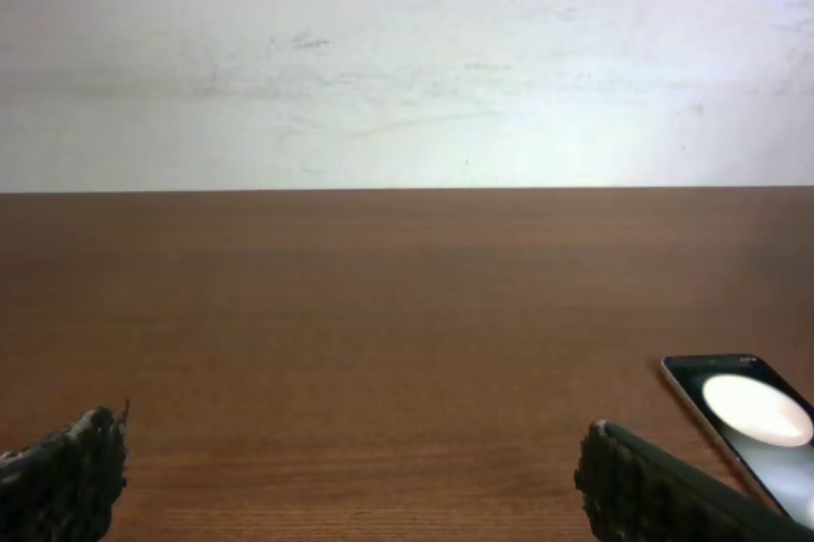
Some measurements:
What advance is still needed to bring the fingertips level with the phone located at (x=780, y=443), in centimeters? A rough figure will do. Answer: Around 14cm forward.
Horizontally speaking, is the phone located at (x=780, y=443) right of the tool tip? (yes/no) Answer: yes
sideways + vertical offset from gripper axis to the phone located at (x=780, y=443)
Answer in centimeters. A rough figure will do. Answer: It's 25cm right and 14cm down in the gripper's frame.
